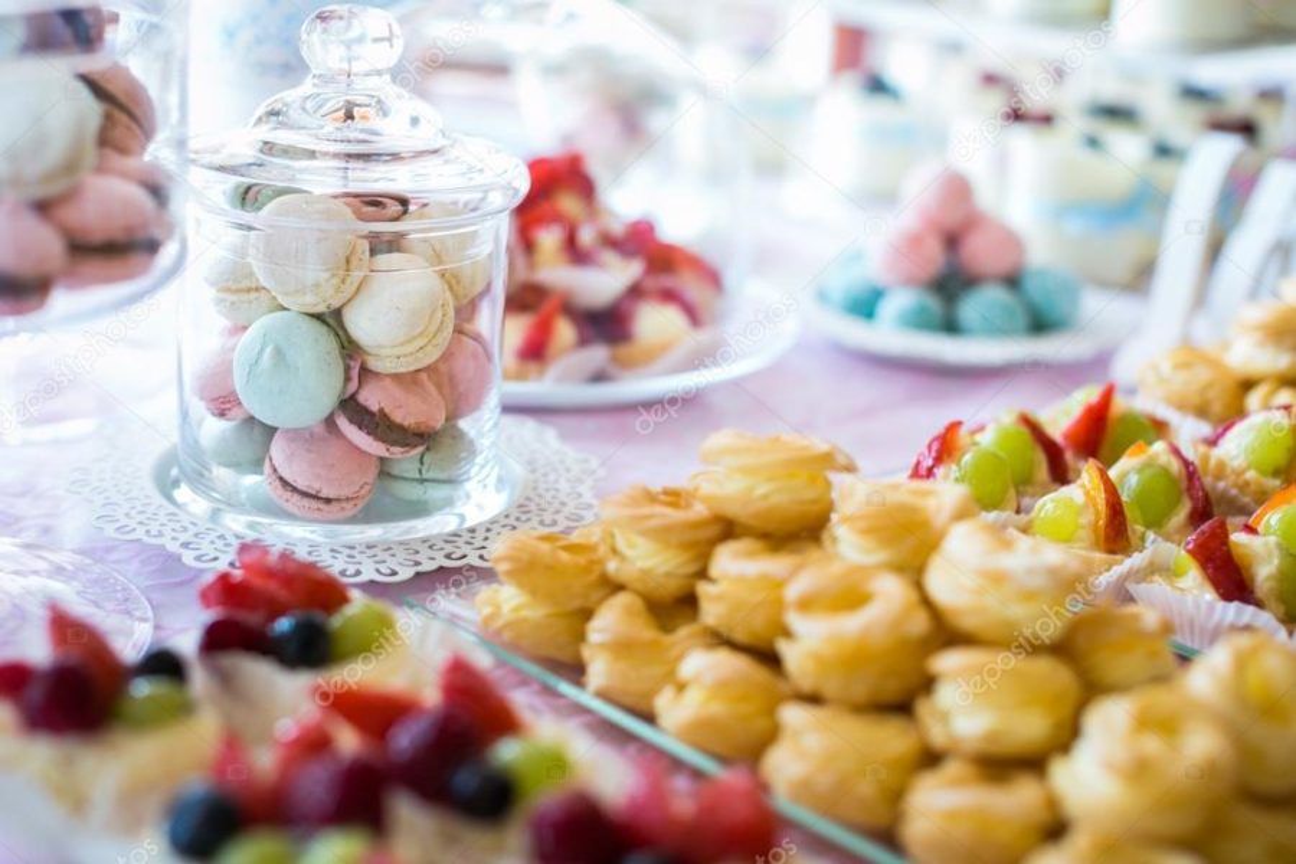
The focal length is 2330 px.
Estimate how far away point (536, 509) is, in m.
0.909
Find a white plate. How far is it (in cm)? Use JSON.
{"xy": [992, 352], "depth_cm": 115.5}
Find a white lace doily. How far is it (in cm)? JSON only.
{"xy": [471, 546], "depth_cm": 86.1}
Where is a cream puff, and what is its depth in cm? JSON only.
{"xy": [1145, 766], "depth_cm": 64.8}
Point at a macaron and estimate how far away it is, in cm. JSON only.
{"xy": [107, 229], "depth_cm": 90.4}
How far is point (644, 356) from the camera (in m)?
1.084
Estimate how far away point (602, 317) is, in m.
1.091
